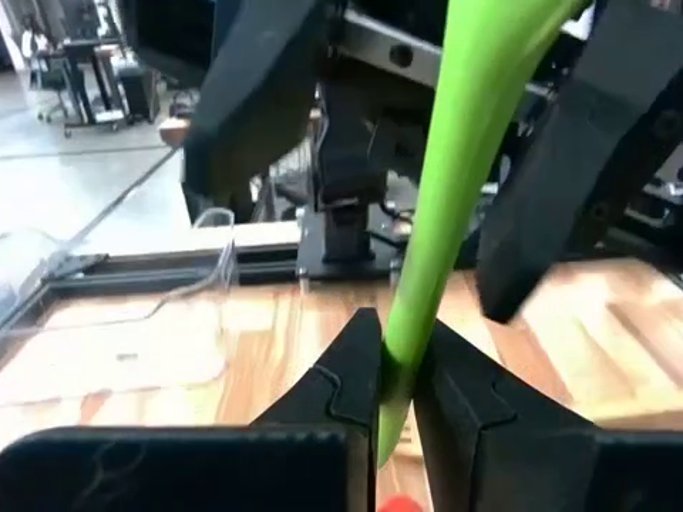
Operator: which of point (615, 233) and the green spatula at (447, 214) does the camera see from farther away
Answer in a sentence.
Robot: Looking at point (615, 233) and the green spatula at (447, 214), the one further back is point (615, 233).
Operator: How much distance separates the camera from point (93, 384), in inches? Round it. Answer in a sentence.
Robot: In this image, the depth of point (93, 384) is roughly 17 in.
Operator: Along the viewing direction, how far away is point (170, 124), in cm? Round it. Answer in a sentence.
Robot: From the viewpoint of this photo, point (170, 124) is 159 cm away.
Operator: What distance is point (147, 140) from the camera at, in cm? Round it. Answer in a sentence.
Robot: Measured from the camera, point (147, 140) is 478 cm away.
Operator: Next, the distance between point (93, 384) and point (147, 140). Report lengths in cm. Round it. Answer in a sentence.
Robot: In the real scene, point (93, 384) and point (147, 140) are separated by 487 cm, point to point.
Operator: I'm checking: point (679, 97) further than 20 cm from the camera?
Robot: no
